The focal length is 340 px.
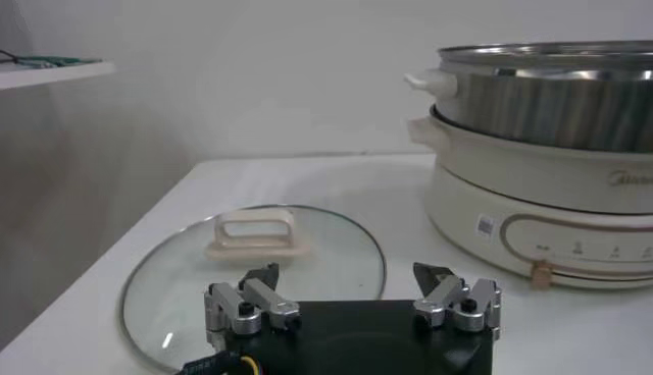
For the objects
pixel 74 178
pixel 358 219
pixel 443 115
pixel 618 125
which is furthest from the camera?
pixel 74 178

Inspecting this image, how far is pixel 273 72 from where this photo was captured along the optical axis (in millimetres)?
656

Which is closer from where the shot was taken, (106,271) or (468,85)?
(468,85)

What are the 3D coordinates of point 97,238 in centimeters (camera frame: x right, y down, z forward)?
(-57.0, 11.8, 81.4)

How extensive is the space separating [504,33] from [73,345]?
2.524 feet

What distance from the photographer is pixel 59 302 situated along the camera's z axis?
0.34 meters

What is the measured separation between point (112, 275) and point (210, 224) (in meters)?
0.13

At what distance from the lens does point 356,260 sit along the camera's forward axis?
1.272 ft

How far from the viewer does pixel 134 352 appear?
0.935ft

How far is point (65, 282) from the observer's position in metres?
0.87

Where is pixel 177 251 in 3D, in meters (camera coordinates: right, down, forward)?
(-0.189, 0.075, 0.414)

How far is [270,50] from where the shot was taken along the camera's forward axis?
638 mm

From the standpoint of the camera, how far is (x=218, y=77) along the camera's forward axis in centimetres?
66.1

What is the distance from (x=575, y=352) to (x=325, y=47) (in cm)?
58.2

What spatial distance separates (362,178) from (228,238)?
30.5cm

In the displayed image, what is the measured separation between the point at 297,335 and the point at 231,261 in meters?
0.26

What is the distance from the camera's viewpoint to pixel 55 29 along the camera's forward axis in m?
0.62

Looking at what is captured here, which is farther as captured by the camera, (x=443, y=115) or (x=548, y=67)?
(x=443, y=115)

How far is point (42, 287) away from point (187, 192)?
64.9cm

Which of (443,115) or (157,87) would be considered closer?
(443,115)

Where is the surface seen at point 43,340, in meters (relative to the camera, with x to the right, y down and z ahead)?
(-0.258, 0.135, 0.299)

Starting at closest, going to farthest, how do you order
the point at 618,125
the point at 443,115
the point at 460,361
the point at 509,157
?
the point at 460,361 < the point at 618,125 < the point at 509,157 < the point at 443,115

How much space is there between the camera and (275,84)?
2.181 feet
